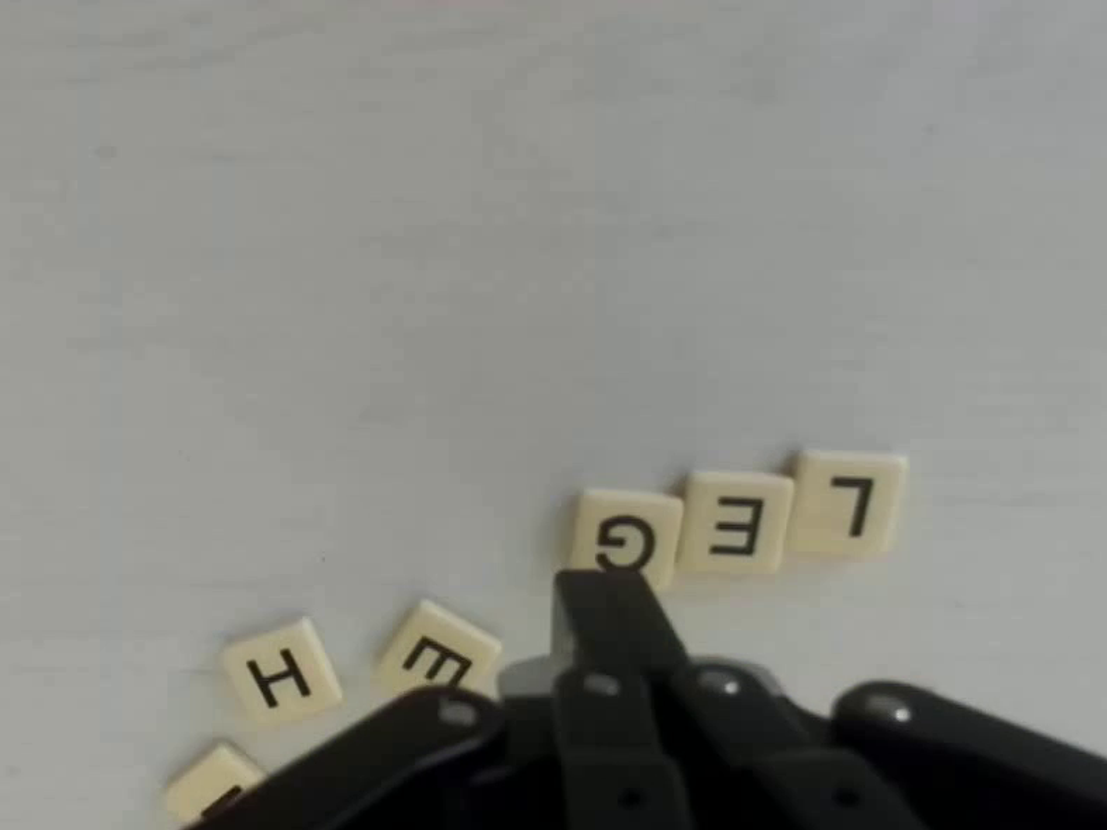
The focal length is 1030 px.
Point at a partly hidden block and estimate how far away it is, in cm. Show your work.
Pixel: (443, 652)
Endpoints: (388, 644), (499, 650)
Span in the image = √((499 - 388)² + (650 - 644)²) = 111 px
Real span ≈ 2.1 cm
Distance from the camera = focal length × real span / span in the image = 1030 × 2.1 / 111 = 19.5 cm
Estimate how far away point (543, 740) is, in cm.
12.5
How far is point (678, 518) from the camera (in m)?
0.187
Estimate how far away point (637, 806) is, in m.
0.097
